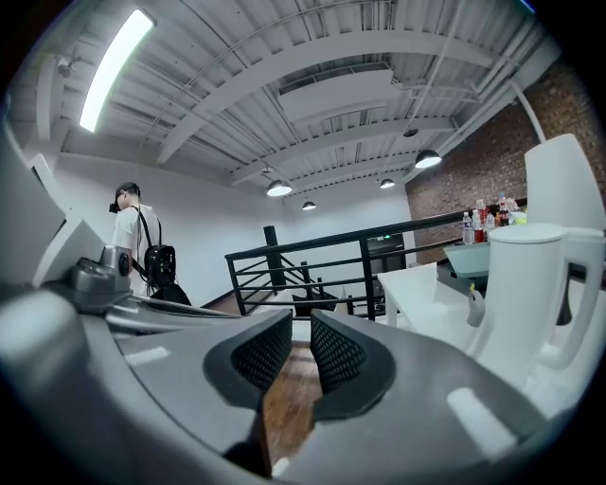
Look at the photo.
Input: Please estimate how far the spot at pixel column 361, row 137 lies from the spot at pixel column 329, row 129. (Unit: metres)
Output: approximately 0.65 m
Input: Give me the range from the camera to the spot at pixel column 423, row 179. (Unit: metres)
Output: approximately 3.79 m
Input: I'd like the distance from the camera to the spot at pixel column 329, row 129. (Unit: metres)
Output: approximately 2.46 m
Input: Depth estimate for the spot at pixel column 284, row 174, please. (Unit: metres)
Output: approximately 4.34 m
